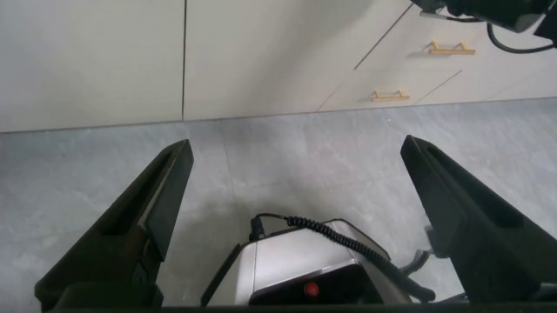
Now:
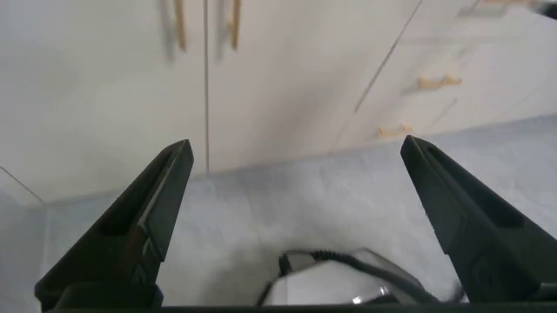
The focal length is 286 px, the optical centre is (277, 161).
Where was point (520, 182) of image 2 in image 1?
[496, 161]
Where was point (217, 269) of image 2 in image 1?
[185, 219]
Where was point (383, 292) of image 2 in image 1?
[353, 263]
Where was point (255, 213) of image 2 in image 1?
[231, 165]
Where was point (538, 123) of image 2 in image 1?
[527, 103]
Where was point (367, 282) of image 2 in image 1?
[339, 252]
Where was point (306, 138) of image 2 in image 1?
[296, 92]
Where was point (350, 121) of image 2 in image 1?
[346, 79]
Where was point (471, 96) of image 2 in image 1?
[475, 69]
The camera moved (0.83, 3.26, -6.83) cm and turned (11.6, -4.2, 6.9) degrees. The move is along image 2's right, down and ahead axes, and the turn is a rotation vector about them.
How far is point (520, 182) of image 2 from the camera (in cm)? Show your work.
Same point in image 1: (496, 161)
Lens distortion: small
Corrected for the turn = (496, 161) rotated by (-11.6, 4.2, -6.9) degrees = (536, 191)
Disparity in x = 536 − 520 = 16 px
Pixels from centre = 536 − 277 = 259 px
Depth = (focal length × move right − pixels from centre × move ahead) / disparity = (286 × 0.83 − 259 × (-6.83)) / 16 = (237.38 − (-1768.97)) / 16 = 2006.35 / 16 = 125.4 cm
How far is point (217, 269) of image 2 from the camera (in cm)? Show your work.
Same point in image 1: (185, 219)
Lens distortion: small
Corrected for the turn = (185, 219) rotated by (-11.6, 4.2, -6.9) degrees = (214, 291)
Disparity in y = 291 − 269 = 22 px
Pixels from centre = 291 − 161 = 130 px
Depth = (focal length × move down − pixels from centre × move ahead) / disparity = (286 × 3.26 − 130 × (-6.83)) / 22 = (932.36 − (-887.9)) / 22 = 1820.26 / 22 = 82.7 cm
